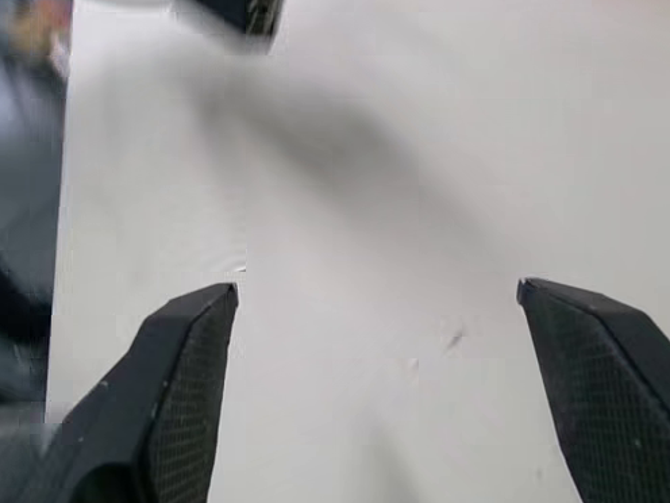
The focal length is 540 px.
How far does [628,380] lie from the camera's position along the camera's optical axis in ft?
0.219

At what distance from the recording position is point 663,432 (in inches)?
2.40

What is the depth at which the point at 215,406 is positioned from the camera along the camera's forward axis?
83 mm

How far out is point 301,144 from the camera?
10.87 inches

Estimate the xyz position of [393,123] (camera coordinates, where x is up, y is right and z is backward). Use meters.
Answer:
(0.066, 0.030, -0.274)

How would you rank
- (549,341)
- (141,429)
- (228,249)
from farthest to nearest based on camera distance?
(228,249) → (549,341) → (141,429)

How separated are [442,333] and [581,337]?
11.7 centimetres

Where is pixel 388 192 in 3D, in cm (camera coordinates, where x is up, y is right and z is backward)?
(2.7, 2.4, -24.6)

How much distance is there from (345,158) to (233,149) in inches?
2.51

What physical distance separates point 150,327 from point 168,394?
0.58 inches

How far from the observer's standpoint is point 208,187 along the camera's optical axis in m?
0.271

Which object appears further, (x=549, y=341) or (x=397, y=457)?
(x=397, y=457)

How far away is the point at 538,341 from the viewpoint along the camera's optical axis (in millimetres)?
97

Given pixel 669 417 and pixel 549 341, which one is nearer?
pixel 669 417

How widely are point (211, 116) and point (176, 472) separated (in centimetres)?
26.6

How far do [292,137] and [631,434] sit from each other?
23.7 cm

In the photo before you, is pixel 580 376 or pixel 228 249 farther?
pixel 228 249

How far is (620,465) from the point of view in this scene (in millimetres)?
69

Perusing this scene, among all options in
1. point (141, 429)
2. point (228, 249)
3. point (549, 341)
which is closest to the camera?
point (141, 429)

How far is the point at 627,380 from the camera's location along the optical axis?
0.220 feet

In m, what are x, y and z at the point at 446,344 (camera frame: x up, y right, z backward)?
(-0.033, 0.039, -0.190)

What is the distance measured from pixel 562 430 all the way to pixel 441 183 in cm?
16.9

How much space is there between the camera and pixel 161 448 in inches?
2.41
